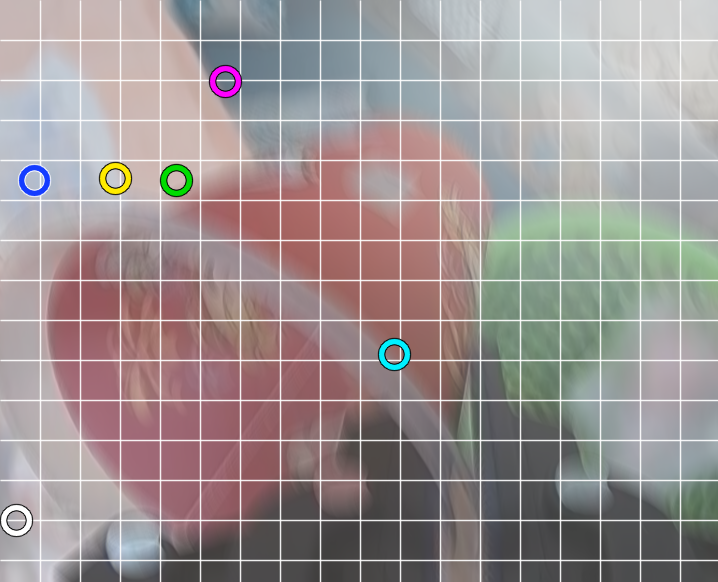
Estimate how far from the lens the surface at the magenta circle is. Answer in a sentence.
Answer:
The distance between the lens and the surface at the magenta circle is 36.0 inches.
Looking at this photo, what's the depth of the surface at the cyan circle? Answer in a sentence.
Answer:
The image puts the surface at the cyan circle at a depth of 3.8 inches.
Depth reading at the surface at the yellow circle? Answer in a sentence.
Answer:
In camera coordinates, the surface at the yellow circle has a depth of 13.6 inches.
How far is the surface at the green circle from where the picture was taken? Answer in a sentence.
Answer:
The camera sees the surface at the green circle at a depth of 13.9 inches.
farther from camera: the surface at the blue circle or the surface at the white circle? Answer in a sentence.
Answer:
Comparing the surface at the blue circle with the surface at the white circle, the object at greater depth is the surface at the blue circle.
